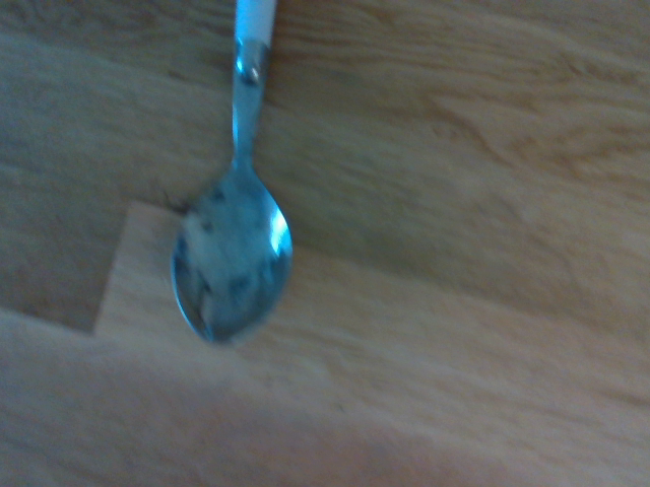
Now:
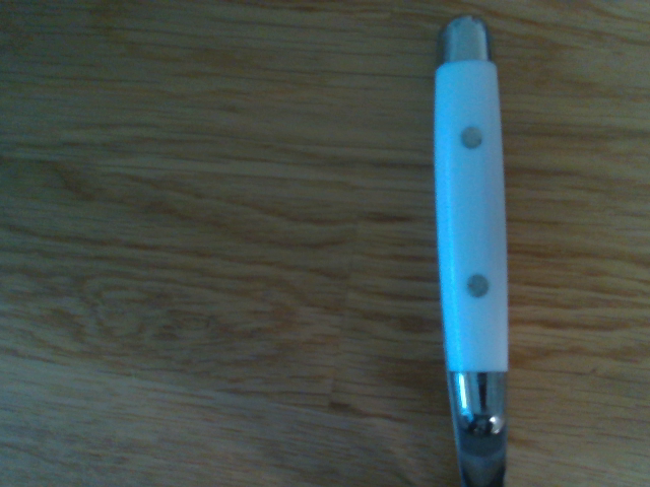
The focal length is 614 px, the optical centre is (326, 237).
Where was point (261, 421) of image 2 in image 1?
[126, 78]
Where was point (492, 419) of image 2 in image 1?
[254, 71]
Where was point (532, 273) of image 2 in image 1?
[302, 10]
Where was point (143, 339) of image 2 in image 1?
[61, 24]
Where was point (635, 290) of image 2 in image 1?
[360, 26]
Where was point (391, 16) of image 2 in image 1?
out of view
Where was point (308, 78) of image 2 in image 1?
out of view
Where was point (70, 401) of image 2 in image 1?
[12, 55]
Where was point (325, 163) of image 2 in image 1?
out of view
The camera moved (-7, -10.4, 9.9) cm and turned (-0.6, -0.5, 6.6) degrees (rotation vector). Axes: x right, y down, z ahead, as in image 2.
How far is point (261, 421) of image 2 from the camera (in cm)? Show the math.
Same point in image 1: (126, 78)
Lens distortion: small
Corrected for the turn = (126, 78) rotated by (0.6, 0.5, -6.6) degrees = (114, 95)
Parallax in y = 95 - 421 = -326 px
Pixels from centre = 95 - 237 = -142 px
Depth = (focal length * move down - pixels from centre * move ahead) / parallax = (614 * (-10.4) - (-142) * 9.9) / (-326) = (-6385.6 - (-1405.8)) / (-326) = -4979.8 / (-326) = 15.3 cm
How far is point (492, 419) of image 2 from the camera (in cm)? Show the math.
Same point in image 1: (254, 71)
Lens distortion: small
Corrected for the turn = (254, 71) rotated by (0.6, 0.5, -6.6) degrees = (240, 73)
Parallax in y = 73 - 419 = -346 px
Pixels from centre = 73 - 237 = -164 px
Depth = (focal length * move down - pixels from centre * move ahead) / parallax = (614 * (-10.4) - (-164) * 9.9) / (-346) = (-6385.6 - (-1623.6)) / (-346) = -4762 / (-346) = 13.8 cm
